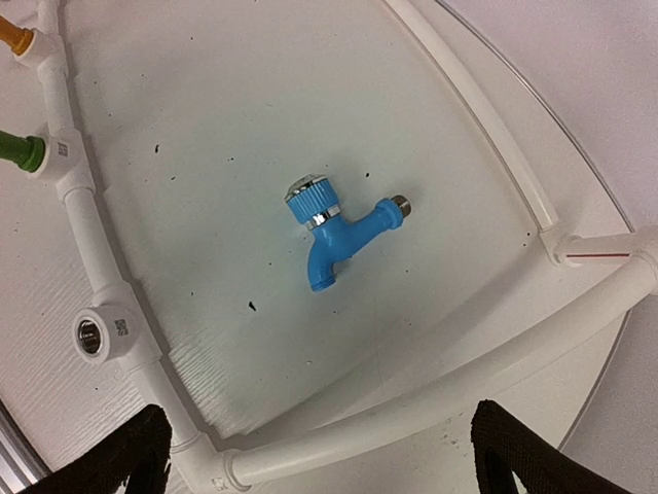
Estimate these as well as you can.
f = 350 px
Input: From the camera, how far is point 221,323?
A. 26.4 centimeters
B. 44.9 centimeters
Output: A.
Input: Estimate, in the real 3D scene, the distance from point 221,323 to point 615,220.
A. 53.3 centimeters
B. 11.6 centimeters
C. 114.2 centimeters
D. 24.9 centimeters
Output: A.
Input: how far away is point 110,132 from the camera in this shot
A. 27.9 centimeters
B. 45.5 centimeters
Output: A.
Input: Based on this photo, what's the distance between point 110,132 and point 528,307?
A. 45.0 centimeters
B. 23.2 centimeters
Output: A.
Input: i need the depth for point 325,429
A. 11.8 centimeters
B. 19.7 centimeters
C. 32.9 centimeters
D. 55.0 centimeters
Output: B.
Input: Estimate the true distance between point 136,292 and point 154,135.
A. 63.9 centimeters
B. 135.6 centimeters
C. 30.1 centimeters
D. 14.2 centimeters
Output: D.
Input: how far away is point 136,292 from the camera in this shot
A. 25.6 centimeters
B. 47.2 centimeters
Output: A.
